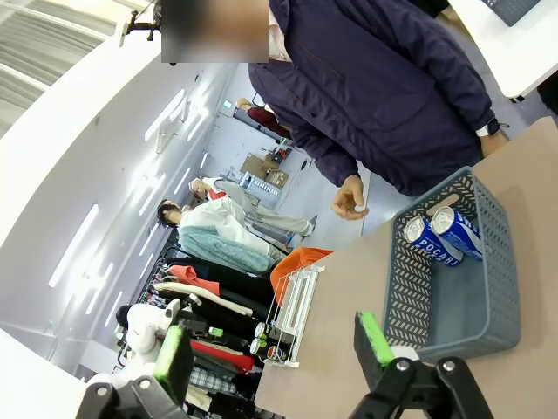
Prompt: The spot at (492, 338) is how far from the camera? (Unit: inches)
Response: 12.8 inches

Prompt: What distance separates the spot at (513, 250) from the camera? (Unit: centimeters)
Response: 42.8 centimeters

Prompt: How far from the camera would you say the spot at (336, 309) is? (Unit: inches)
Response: 34.8 inches

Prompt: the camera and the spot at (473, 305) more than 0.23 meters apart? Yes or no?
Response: yes

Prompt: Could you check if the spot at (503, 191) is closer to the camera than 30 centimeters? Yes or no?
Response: no

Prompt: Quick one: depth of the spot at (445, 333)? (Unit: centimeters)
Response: 49.2 centimeters

